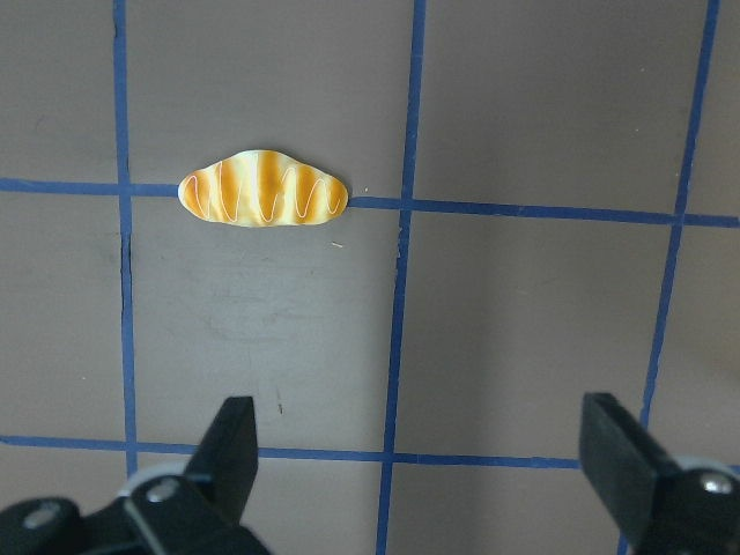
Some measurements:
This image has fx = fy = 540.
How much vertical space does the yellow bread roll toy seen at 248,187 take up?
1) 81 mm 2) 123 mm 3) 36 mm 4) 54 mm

3) 36 mm

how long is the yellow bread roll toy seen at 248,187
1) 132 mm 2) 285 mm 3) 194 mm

1) 132 mm

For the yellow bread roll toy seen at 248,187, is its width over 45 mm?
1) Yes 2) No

1) Yes

